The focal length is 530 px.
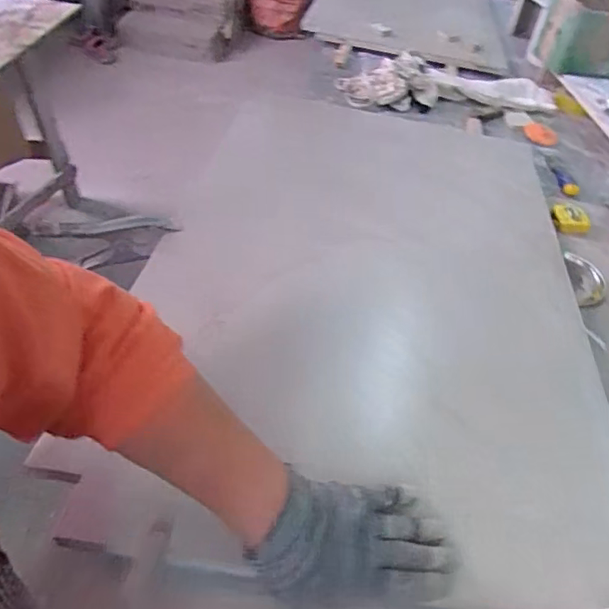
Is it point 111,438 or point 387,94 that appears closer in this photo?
point 111,438

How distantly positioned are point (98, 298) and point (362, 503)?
0.26 meters

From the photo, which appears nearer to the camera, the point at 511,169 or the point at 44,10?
the point at 511,169

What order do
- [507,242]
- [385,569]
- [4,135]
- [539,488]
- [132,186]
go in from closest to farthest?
[385,569] → [539,488] → [507,242] → [4,135] → [132,186]

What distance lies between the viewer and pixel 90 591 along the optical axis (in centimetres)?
112.9

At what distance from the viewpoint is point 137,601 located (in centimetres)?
114.3

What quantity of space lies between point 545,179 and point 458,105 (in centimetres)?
31.7

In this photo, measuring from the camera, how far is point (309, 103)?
1.09m

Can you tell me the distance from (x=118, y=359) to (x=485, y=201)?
64.5cm

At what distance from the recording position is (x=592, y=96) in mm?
1141

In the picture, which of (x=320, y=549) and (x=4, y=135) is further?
(x=4, y=135)

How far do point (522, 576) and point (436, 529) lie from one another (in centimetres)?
8.5

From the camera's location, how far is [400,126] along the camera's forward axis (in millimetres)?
997

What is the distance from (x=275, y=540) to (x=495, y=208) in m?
0.62

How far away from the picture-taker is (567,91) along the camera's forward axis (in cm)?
123.1

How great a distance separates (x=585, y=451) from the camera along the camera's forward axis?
54.6cm

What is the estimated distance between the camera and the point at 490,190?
2.776 feet

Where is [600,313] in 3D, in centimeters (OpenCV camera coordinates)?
(44.2, 1.2, 74.6)

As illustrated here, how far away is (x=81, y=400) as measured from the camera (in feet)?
1.18

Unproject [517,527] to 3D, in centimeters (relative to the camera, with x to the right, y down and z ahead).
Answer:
(20.1, 20.8, 48.6)

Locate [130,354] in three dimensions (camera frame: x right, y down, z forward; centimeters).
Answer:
(-11.9, 3.4, 38.3)

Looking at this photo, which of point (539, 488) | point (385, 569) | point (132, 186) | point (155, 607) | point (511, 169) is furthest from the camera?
point (132, 186)

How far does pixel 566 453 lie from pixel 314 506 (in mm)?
293
